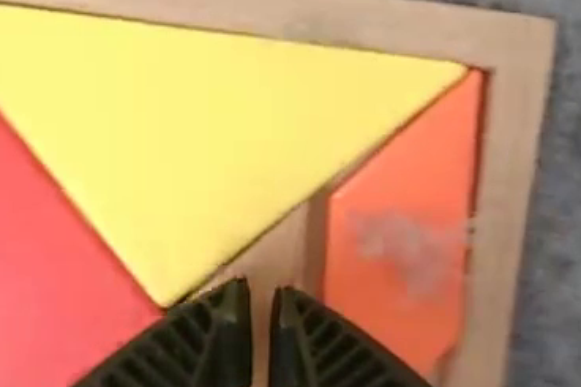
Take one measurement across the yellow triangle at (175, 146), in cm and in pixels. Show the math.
Actual span ~ 4.9 cm
Edges: (156, 301), (191, 29)
Apparent span = sqrt((191 - 156)**2 + (301 - 29)**2) = 274 px
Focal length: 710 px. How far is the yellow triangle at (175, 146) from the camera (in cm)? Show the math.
Depth = focal length * actual span / apparent span = 710 * 4.9 / 274 = 12.7 cm
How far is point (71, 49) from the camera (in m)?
0.126
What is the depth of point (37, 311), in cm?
12.8
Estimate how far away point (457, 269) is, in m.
0.131
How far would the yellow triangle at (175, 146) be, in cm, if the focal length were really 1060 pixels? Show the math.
Depth = focal length * actual span / apparent span = 1060 * 4.9 / 274 = 19.0 cm
